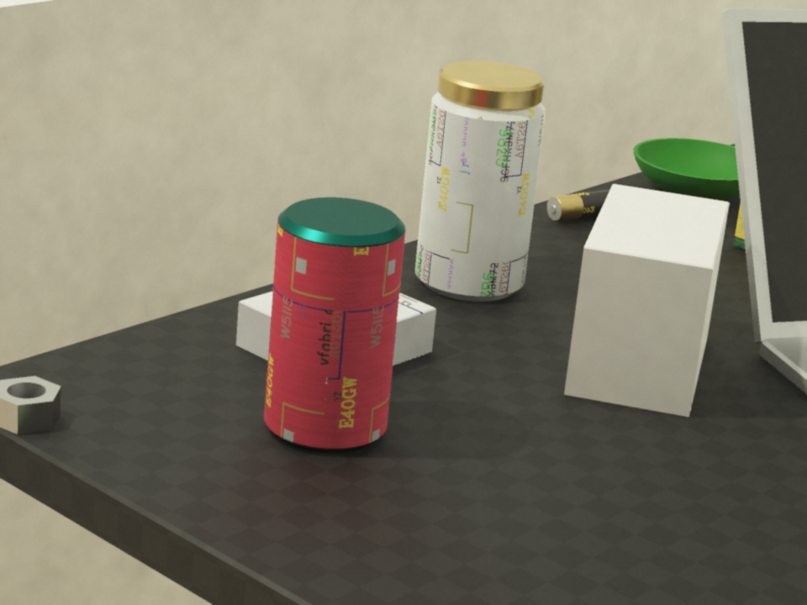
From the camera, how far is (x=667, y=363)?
103.8cm

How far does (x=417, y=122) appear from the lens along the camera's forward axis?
170.1 cm

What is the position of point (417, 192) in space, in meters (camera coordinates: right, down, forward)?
(0.013, -0.103, 1.735)

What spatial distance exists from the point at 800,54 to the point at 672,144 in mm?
309

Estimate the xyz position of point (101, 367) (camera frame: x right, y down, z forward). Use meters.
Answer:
(-0.171, 0.037, 1.039)

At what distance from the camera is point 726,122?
2134 mm

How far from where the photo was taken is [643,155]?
145.4cm

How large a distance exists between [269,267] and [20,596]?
35.0cm

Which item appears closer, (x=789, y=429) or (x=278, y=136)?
(x=789, y=429)

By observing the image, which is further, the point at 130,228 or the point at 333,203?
the point at 130,228

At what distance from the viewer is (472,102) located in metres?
1.134

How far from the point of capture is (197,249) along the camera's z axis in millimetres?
1533

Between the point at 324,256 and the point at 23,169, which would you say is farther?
the point at 23,169

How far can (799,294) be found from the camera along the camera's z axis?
3.767ft

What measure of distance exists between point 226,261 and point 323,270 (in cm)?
65.2

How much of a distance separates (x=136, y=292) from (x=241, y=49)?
0.709 ft

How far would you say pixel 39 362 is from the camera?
3.403 ft
